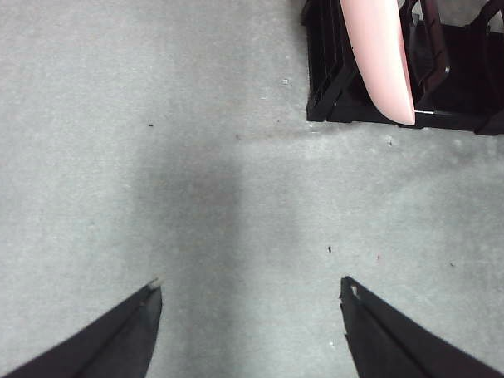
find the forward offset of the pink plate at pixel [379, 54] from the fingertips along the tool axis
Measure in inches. Around 5.1 inches.
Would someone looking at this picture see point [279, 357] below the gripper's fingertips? Yes.
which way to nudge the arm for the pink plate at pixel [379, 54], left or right Right.
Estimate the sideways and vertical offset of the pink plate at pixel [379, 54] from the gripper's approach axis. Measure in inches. Right: 2.8 inches, up: 2.9 inches.
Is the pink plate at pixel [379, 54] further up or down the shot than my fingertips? Up.
